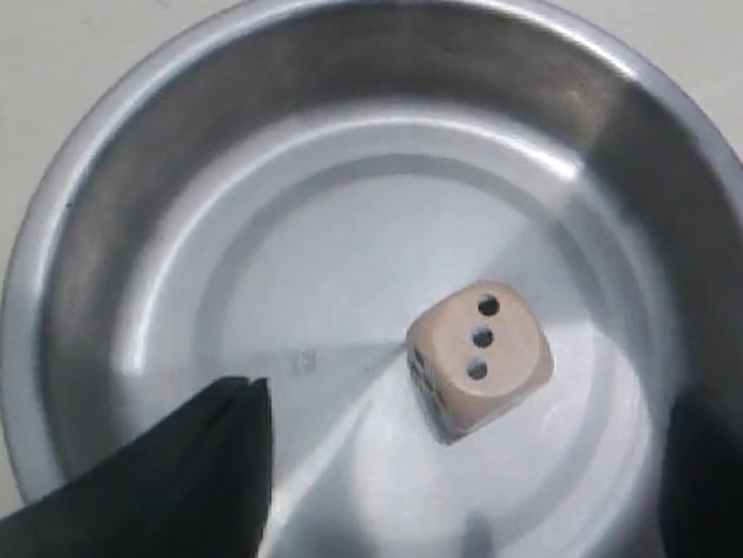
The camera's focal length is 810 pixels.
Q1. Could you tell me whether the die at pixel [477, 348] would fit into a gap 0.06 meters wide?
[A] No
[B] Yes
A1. B

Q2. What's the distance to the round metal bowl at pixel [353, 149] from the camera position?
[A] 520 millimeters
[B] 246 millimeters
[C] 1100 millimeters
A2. B

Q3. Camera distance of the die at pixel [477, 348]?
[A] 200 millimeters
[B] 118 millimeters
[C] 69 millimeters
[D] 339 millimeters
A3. A

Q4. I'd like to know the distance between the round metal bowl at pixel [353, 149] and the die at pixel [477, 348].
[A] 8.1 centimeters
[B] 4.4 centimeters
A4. A

